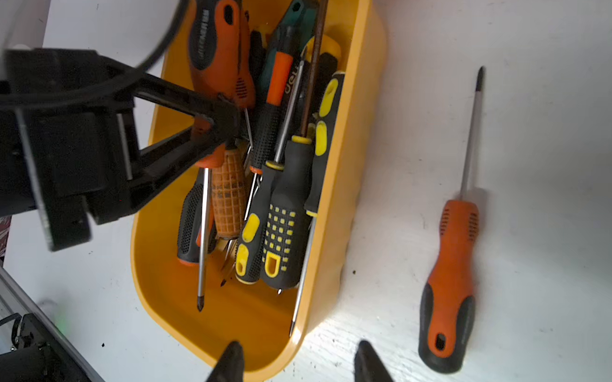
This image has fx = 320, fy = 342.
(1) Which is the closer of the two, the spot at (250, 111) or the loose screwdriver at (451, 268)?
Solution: the loose screwdriver at (451, 268)
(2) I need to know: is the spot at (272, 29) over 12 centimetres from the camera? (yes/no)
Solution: yes
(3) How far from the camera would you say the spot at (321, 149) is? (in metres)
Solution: 0.19 metres
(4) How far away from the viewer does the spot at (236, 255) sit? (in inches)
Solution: 9 inches
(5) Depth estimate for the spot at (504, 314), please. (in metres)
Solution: 0.17 metres
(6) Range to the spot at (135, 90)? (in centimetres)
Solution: 13 centimetres
